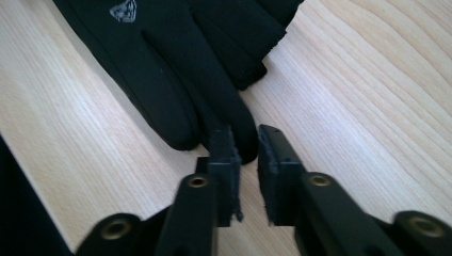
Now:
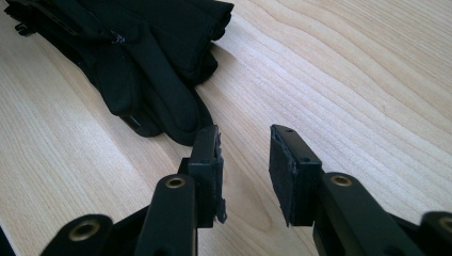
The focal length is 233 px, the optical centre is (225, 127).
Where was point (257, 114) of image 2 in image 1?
[320, 103]
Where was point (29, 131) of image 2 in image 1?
[63, 93]
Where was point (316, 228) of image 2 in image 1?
on the gripper
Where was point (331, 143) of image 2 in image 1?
[394, 142]
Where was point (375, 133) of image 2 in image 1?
[441, 137]
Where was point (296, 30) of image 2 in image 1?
[368, 13]
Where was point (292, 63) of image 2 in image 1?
[361, 50]
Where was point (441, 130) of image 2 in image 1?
out of view
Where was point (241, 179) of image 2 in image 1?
hidden
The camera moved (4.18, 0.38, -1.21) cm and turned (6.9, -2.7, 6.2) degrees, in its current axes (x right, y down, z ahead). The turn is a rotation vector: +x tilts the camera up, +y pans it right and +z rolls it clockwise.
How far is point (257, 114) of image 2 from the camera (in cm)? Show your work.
Match in image 1: (320, 103)
Lens distortion: small
Corrected for the turn = (320, 103) rotated by (-6.9, 2.7, -6.2) degrees = (331, 120)
Disparity in x = 331 − 257 = 74 px
Pixels from centre = 331 − 225 = 106 px
Depth = (focal length × move right − pixels from centre × move ahead) ÷ disparity = (233 × 4.18 − 106 × (-1.21)) ÷ 74 = (973.94 − (-128.26)) ÷ 74 = 1102.2 ÷ 74 = 14.9 cm
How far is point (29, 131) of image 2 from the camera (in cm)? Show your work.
Match in image 1: (63, 93)
Lens distortion: small
Corrected for the turn = (63, 93) rotated by (-6.9, 2.7, -6.2) degrees = (79, 138)
Disparity in x = 79 − 29 = 50 px
Pixels from centre = 79 − 225 = -146 px
Depth = (focal length × move right − pixels from centre × move ahead) ÷ disparity = (233 × 4.18 − (-146) × (-1.21)) ÷ 50 = (973.94 − 176.66) ÷ 50 = 797.28 ÷ 50 = 15.9 cm
